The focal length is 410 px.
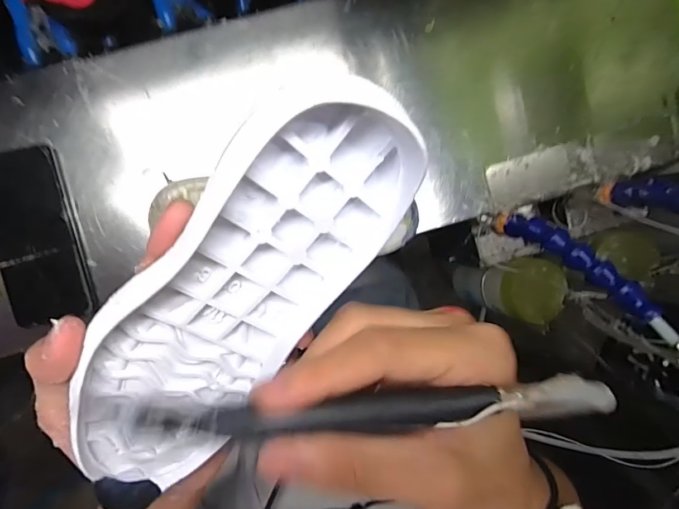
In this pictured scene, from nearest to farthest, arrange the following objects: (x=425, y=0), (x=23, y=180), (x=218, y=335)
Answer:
(x=218, y=335)
(x=23, y=180)
(x=425, y=0)

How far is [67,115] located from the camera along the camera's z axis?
0.362 metres

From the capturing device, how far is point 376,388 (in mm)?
150

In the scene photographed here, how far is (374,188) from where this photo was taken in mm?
157

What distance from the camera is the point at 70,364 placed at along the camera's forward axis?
0.149m

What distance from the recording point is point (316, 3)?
386 millimetres

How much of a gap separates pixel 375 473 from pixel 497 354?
0.199ft

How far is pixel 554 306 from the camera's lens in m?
0.479

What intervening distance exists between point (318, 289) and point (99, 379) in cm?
9.9

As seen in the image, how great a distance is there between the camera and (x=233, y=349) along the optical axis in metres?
0.178

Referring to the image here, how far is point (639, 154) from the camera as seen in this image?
0.445 meters

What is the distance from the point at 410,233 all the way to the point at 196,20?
1.007 ft

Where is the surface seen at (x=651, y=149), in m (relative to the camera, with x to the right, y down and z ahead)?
(0.322, -0.108, 0.448)

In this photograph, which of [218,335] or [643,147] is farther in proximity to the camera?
[643,147]

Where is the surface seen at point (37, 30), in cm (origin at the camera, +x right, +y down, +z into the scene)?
(-30.3, -22.4, 38.8)

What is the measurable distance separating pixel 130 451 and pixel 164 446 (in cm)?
1.5

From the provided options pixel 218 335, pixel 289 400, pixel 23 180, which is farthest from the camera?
pixel 23 180

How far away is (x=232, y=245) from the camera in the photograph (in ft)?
0.491

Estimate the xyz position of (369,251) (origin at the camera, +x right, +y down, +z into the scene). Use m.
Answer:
(0.011, -0.001, 0.159)

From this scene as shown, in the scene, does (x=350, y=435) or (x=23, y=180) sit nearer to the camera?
(x=350, y=435)

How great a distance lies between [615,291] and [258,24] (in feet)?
1.259

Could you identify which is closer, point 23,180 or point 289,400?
point 289,400

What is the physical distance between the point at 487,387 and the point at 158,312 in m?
0.126
